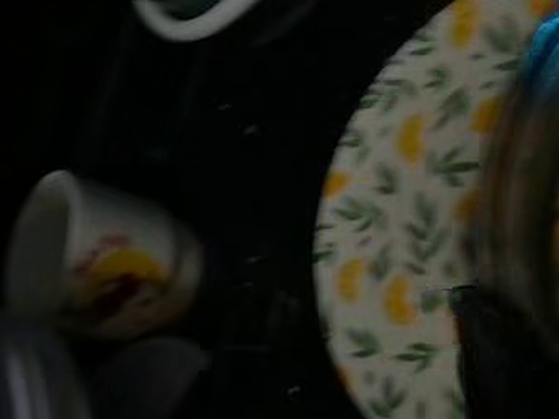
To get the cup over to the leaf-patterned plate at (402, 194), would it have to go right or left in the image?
right
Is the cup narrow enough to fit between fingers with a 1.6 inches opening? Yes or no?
no
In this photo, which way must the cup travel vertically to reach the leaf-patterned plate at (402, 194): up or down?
up
